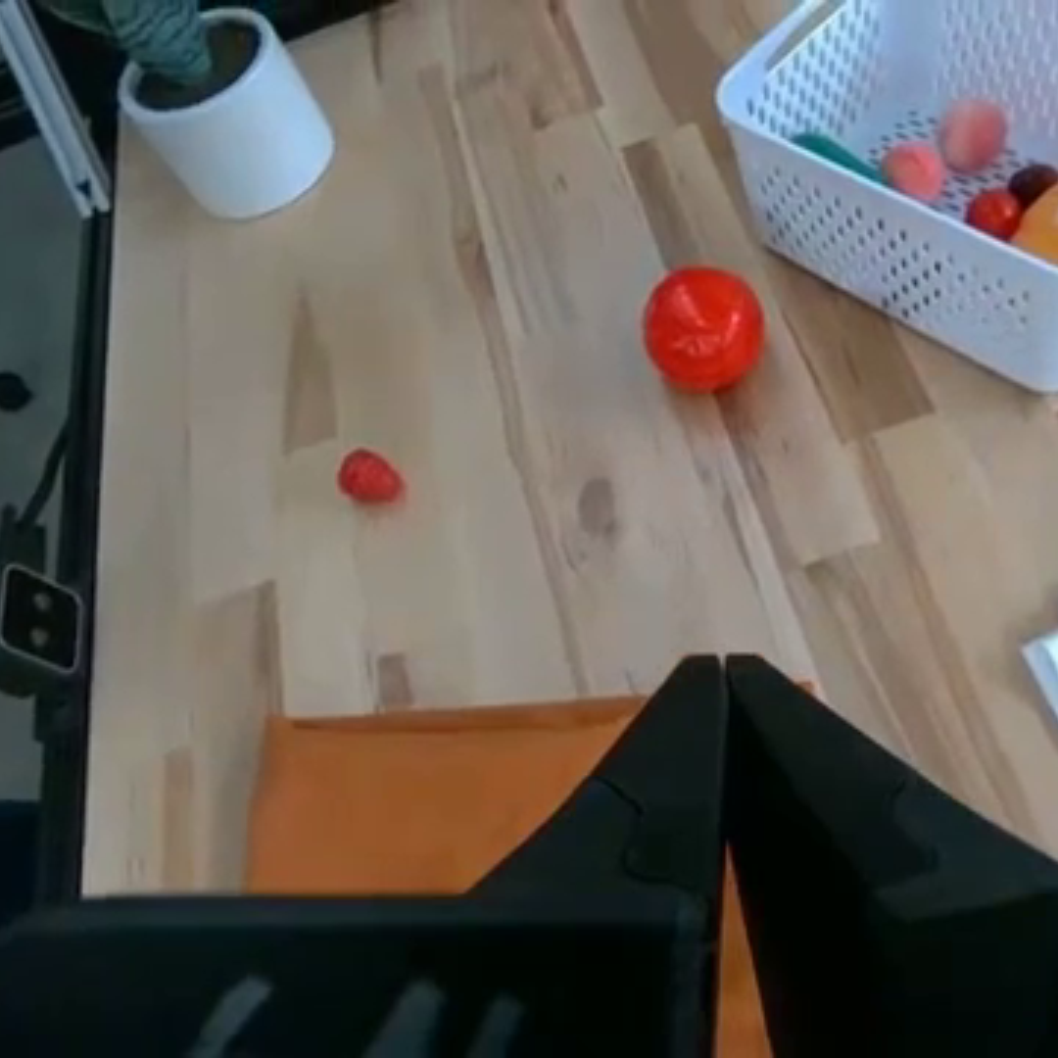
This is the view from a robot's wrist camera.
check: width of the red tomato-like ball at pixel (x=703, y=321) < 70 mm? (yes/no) yes
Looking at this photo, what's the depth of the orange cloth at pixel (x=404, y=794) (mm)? about 370 mm
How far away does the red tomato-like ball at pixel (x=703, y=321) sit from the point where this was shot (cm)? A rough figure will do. about 42 cm
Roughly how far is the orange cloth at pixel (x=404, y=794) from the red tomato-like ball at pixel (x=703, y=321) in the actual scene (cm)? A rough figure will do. about 23 cm
